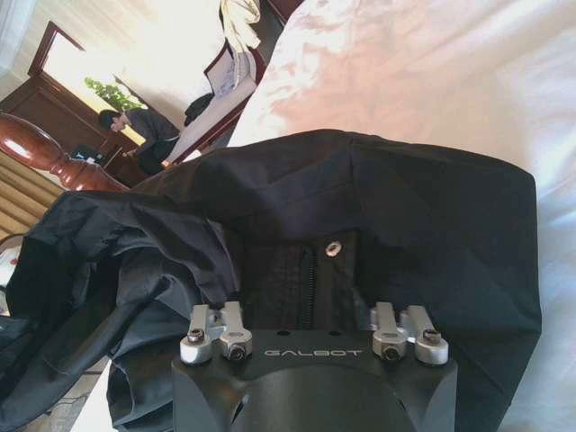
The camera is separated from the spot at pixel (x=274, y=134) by 25.0 inches.
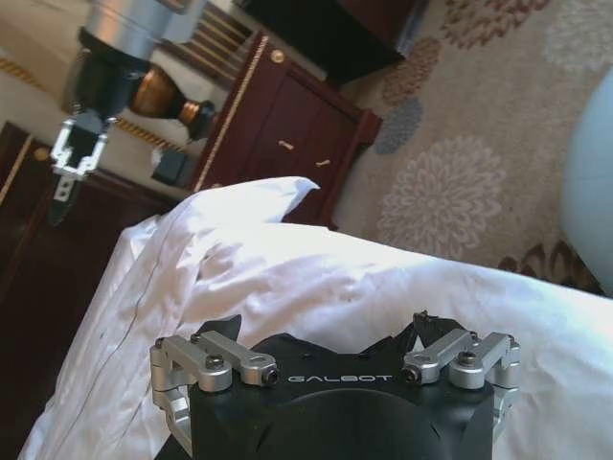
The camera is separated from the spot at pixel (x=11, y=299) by 58.0 inches.
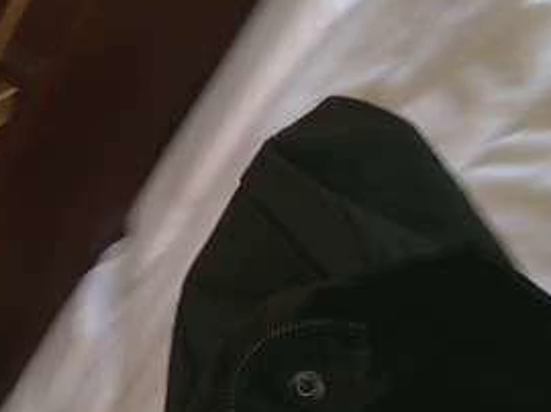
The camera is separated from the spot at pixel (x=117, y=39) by 67.5 inches.
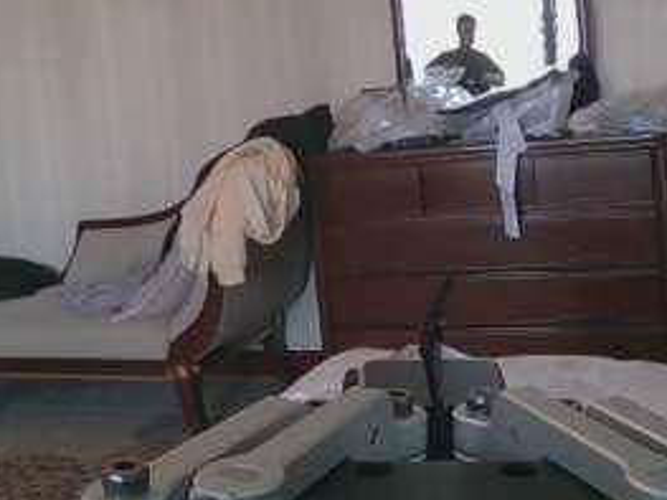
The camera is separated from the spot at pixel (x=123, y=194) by 164.3 inches.
